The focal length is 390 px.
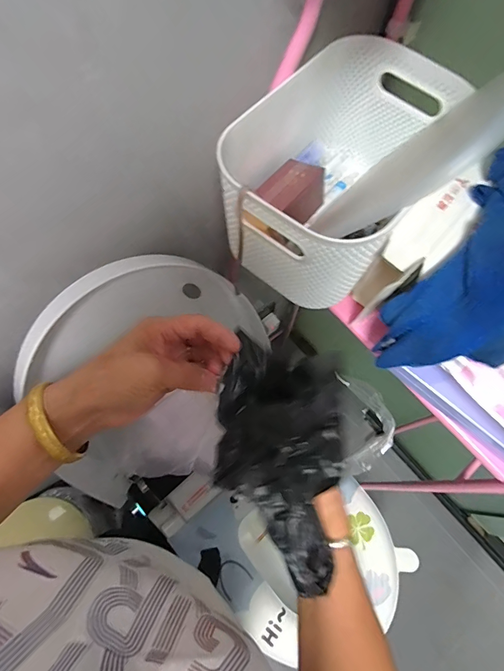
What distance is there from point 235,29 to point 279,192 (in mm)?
151

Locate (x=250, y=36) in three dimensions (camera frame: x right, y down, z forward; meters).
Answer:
(-0.002, -0.283, 0.366)

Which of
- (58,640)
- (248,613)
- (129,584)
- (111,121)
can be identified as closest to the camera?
(58,640)

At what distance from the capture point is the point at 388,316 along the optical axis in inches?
14.33

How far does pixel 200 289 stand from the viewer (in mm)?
540

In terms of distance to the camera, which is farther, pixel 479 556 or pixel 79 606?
pixel 479 556

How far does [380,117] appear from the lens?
18.57 inches

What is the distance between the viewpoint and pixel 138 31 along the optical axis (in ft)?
0.972

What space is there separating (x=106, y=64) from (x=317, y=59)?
0.213 meters

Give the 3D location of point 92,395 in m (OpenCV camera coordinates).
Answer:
(-0.116, 0.044, 0.282)

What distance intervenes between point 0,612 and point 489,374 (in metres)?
0.398

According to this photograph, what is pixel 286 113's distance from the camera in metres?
0.417

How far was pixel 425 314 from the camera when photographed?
0.338m

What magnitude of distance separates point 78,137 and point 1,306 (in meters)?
0.195

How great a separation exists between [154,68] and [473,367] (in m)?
0.387

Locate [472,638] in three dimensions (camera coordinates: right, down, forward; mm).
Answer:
(735, 1012, 1290)

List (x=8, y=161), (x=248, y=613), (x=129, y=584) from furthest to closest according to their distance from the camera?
(x=248, y=613) > (x=8, y=161) > (x=129, y=584)

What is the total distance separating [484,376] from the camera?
353 mm

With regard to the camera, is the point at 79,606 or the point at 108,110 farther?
the point at 108,110

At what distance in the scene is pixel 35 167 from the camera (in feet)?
1.078

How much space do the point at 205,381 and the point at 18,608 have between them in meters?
0.181

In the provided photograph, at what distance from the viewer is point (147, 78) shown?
336 millimetres

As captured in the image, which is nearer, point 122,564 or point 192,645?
point 192,645
